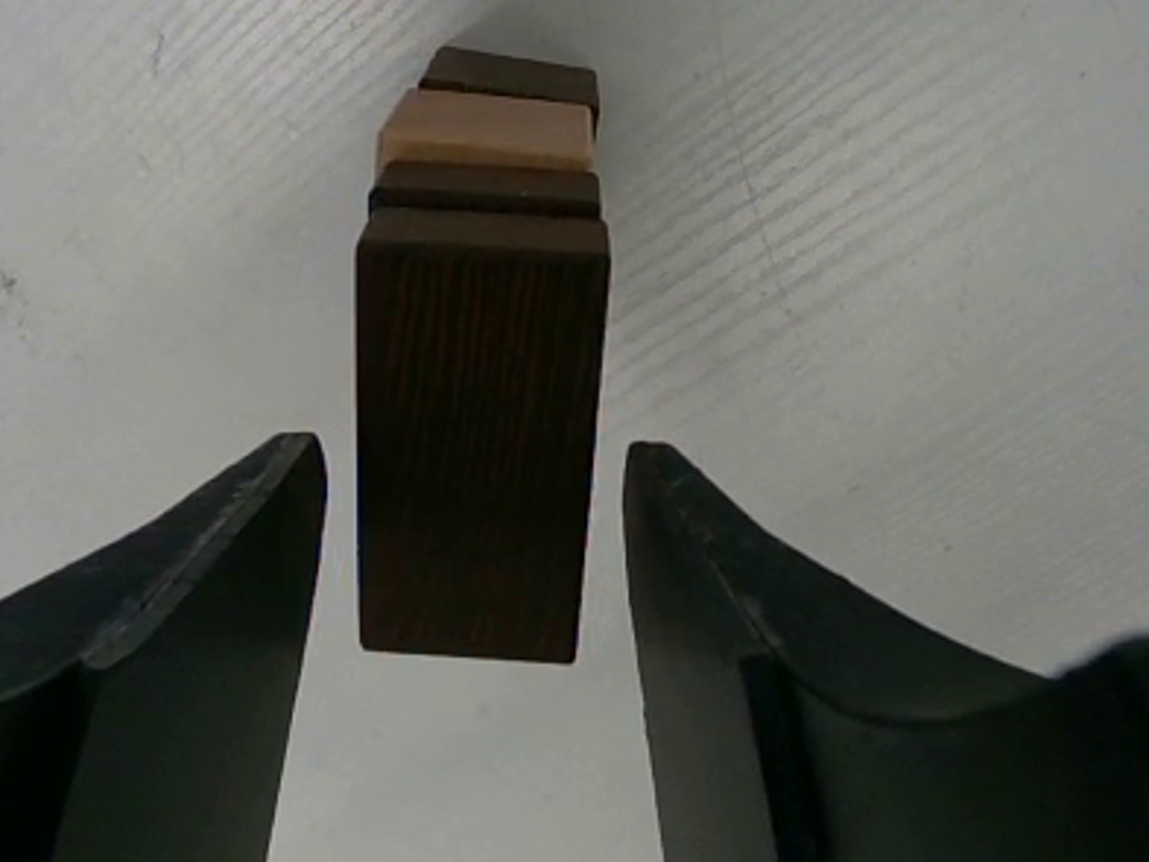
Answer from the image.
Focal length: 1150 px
Prompt: Longest side of the dark brown wood block at (478, 302) — how long? Answer in a sentence.
Response: The object referred to as the dark brown wood block at (478, 302) is roughly 6.0 cm long.

Prompt: What's the grasp width for the dark brown wood block at (478, 302)? Tell me briefly.
Response: The dark brown wood block at (478, 302) measures 2.9 cm across.

Prompt: Range to the dark brown wood block at (478, 302)? Answer in a sentence.
Response: The camera sees the dark brown wood block at (478, 302) at a depth of 13.6 cm.

Prompt: Estimate depth: the dark brown rectangular wooden block at (404, 185). Answer in a sentence.
Response: Seen from the camera, the dark brown rectangular wooden block at (404, 185) lies at a depth of 14.7 cm.

